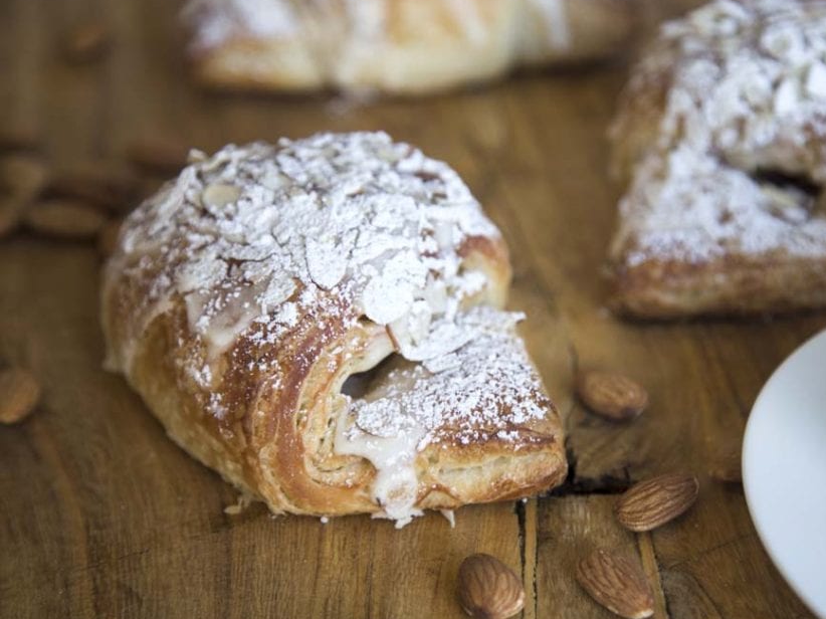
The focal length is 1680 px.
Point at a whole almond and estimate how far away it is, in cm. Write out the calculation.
Location: (65, 218)
Opposite edges: (25, 215), (105, 223)
Apparent span = √((105 − 25)² + (223 − 215)²) = 80 px
Real span ≈ 2.4 cm
Distance = focal length × real span / apparent span = 1680 × 2.4 / 80 = 50.4 cm
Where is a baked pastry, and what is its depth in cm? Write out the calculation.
Location: (332, 331)
Opposite edges: (130, 215), (562, 462)
Apparent span = √((562 − 130)² + (462 − 215)²) = 498 px
Real span ≈ 12.2 cm
Distance = focal length × real span / apparent span = 1680 × 12.2 / 498 = 41.2 cm
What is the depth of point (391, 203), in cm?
42.4
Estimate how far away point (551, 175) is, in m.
0.525
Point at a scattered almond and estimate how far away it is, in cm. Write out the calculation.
Location: (97, 186)
Opposite edges: (53, 180), (137, 192)
Apparent span = √((137 − 53)² + (192 − 180)²) = 85 px
Real span ≈ 2.6 cm
Distance = focal length × real span / apparent span = 1680 × 2.6 / 85 = 51.4 cm
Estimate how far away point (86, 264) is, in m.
0.493
